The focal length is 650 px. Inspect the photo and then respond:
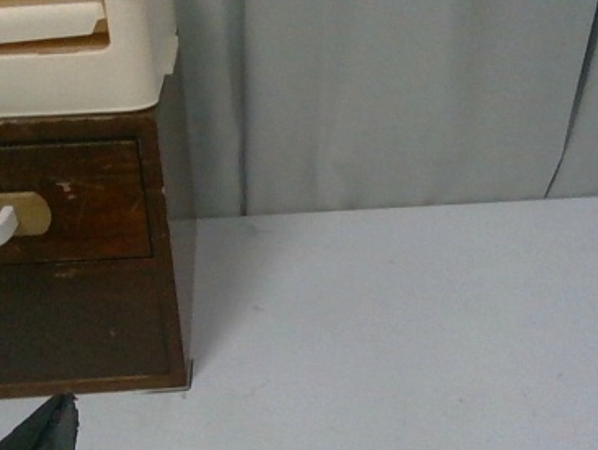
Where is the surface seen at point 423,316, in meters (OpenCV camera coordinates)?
(0.111, 0.082, 0.583)

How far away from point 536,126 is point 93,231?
1.659 feet

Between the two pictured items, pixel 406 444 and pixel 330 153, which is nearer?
pixel 406 444

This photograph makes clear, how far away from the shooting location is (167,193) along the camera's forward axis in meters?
0.41

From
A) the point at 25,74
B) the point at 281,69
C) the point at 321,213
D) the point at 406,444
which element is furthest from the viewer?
the point at 321,213

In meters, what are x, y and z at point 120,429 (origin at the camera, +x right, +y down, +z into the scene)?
(-0.129, 0.147, 0.456)

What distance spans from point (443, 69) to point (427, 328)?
0.27m

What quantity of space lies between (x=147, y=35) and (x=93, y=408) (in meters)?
0.27

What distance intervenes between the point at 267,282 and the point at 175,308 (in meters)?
0.18

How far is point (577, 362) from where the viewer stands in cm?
53.2

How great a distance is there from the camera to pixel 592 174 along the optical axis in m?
0.76

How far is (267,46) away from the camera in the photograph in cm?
63.8

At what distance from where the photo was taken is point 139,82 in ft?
1.24

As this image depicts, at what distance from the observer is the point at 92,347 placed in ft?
1.52

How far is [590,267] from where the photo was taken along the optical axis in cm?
65.6

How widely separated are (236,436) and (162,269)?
131mm

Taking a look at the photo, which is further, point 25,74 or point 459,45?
point 459,45

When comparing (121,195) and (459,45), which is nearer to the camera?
(121,195)

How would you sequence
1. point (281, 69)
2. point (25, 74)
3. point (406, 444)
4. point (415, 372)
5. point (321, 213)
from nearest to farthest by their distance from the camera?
1. point (25, 74)
2. point (406, 444)
3. point (415, 372)
4. point (281, 69)
5. point (321, 213)

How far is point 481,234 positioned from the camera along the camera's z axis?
71.0 cm

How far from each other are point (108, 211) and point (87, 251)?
0.03 metres

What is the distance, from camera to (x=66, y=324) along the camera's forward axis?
0.45 metres

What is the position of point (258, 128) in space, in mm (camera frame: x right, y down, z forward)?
(-43, -101, 686)
